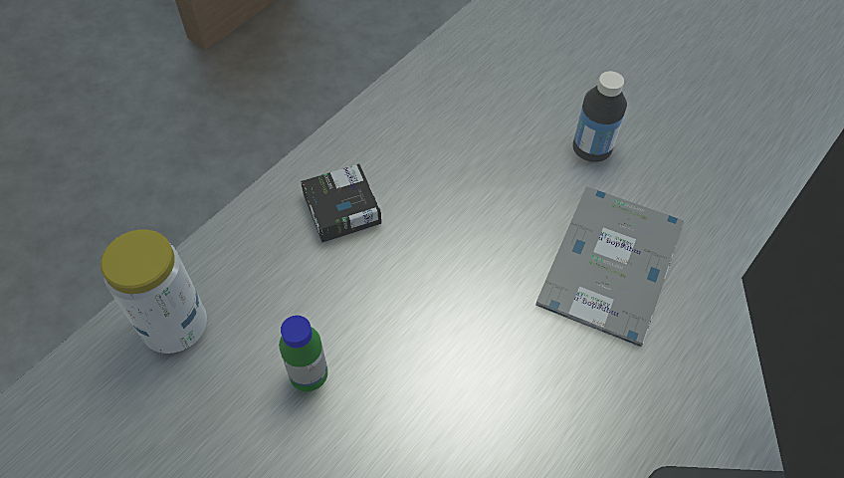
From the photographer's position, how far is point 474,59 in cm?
112.6

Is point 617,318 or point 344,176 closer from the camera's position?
point 617,318

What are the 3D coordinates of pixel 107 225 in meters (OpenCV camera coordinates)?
(-0.766, -0.033, 1.861)

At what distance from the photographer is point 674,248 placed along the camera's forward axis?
932 millimetres

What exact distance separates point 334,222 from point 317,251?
4.3 centimetres

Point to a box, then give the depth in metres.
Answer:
[341, 202], 0.942 metres

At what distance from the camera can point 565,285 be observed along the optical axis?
90.1 centimetres

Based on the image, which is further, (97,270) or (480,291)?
(97,270)

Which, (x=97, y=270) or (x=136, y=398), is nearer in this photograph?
(x=136, y=398)

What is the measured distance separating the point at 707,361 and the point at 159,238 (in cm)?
60.7

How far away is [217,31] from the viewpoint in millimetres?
2198

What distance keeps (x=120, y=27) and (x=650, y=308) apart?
193.0 cm

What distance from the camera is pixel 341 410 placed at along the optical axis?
0.823 m

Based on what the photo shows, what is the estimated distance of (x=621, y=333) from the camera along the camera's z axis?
34.10 inches

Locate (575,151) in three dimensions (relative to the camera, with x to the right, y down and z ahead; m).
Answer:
(0.207, -0.117, 1.025)

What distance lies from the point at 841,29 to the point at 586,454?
808mm

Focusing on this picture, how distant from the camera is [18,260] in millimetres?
1805

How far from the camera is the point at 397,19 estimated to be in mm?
2283
